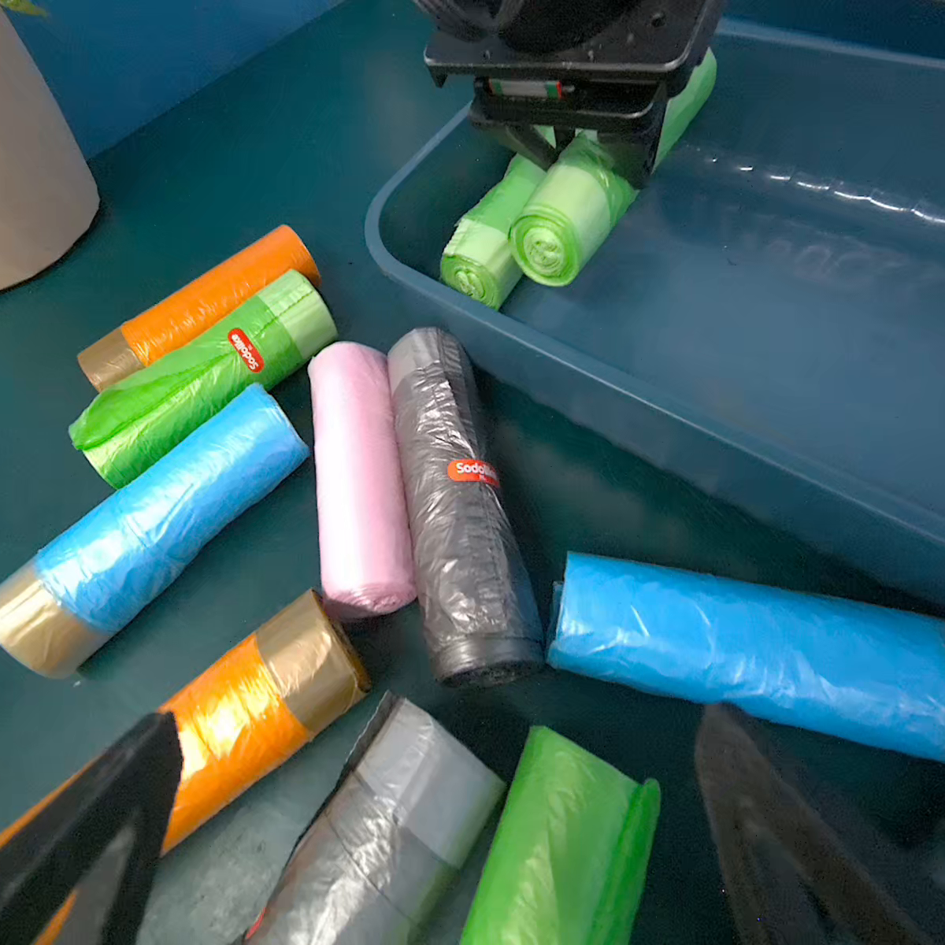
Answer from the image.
How far past the fingertips, in the pointing direction, is the blue roll at <764, 653> (centimeters)? Just the number.

7.1

How far past the fingertips, in the pointing direction, is the lime roll at <561, 833> (centimeters)? Just the number.

3.6

How far past the fingertips, in the pointing direction, is the grey roll at <388, 833> (centimeters)? Just the number.

3.9

How far past the fingertips, in the pointing direction, is the orange roll at <249, 713> (centimeters)? Just the number.

7.5

If the jaws kept going straight ahead, would they pass within 5 cm of the orange roll at <249, 713>?

Nope

Estimate the left/right move needed to align the gripper with the grey roll at <388, 833>. I need it in centimeters.

left by 1.3

